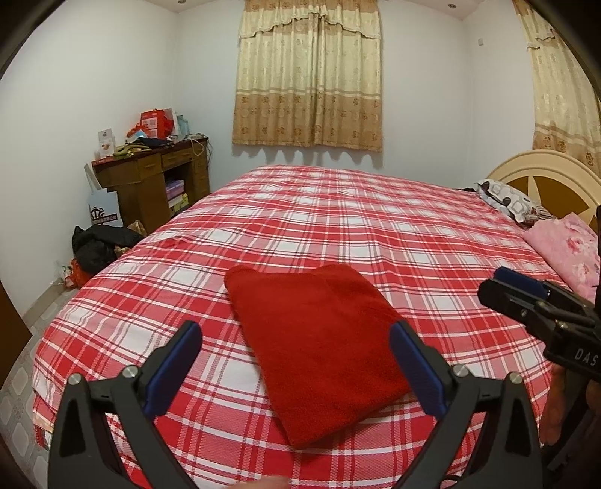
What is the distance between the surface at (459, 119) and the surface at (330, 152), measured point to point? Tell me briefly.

Just about 1.54 m.

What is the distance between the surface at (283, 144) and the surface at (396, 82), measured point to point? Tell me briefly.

Just about 1.36 m.

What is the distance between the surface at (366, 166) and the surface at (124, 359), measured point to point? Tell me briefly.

Just about 2.40 m.

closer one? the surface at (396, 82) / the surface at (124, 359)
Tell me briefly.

Pretty sure it's the surface at (124, 359).

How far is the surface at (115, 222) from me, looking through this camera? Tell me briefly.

The depth is 1.46 m.

